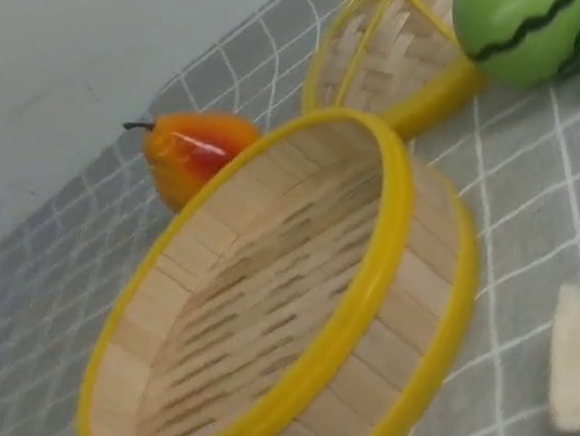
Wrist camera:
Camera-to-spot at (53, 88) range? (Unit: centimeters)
The depth is 92.9 cm.
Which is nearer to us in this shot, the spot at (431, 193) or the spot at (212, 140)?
the spot at (431, 193)
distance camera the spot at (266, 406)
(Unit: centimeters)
41.5 cm from the camera.
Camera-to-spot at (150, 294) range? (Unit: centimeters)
Estimated at 59.3 cm.
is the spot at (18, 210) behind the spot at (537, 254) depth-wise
Yep.
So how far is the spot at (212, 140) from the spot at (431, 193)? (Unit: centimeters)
Around 22.2 cm, point to point.
